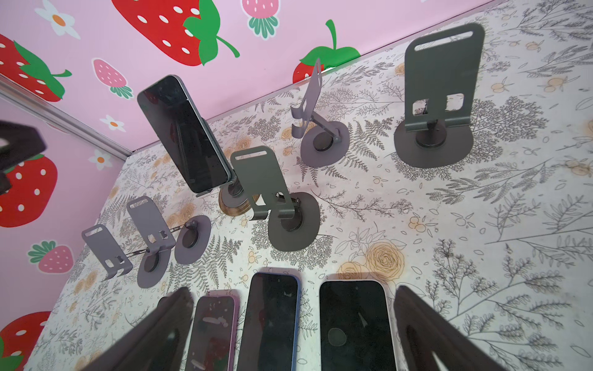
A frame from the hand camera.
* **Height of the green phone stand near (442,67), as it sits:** 0.118 m.
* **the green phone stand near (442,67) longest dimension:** 0.134 m.
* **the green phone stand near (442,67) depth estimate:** 0.191 m.
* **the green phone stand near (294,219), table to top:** 0.116 m.
